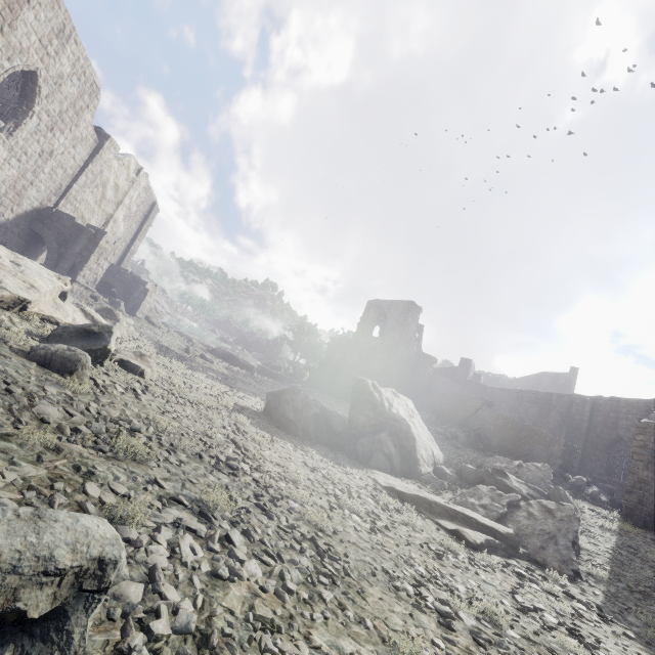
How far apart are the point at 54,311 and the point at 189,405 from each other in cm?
414

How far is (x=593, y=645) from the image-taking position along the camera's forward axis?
14.8 feet

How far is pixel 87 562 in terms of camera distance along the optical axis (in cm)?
146

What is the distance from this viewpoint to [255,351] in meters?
74.5

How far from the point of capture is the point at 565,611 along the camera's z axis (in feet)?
17.9

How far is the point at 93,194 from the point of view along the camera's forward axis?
20594mm

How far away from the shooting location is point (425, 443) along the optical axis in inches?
593

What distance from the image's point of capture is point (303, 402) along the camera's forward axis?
13.4 meters

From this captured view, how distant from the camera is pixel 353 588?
3371mm

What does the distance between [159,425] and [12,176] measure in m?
17.3

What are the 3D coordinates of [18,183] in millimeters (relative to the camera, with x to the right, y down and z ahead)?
(-14486, -6751, 15375)

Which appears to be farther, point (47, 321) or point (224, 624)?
point (47, 321)

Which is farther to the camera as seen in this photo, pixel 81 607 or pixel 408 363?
pixel 408 363

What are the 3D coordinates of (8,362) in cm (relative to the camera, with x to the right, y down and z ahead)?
(-427, 47, 439)

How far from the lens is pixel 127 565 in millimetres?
2129

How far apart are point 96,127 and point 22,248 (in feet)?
26.7

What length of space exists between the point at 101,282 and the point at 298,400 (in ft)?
72.9

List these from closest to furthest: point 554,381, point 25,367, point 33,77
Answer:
1. point 25,367
2. point 33,77
3. point 554,381

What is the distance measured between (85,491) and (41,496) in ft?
1.19

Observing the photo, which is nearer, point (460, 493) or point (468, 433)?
point (460, 493)

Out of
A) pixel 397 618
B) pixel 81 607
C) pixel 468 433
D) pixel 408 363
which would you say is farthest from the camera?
pixel 408 363

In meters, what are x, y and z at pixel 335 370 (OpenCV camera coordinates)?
(0.87, 4.94, 37.19)

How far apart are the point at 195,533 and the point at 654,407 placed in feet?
61.0
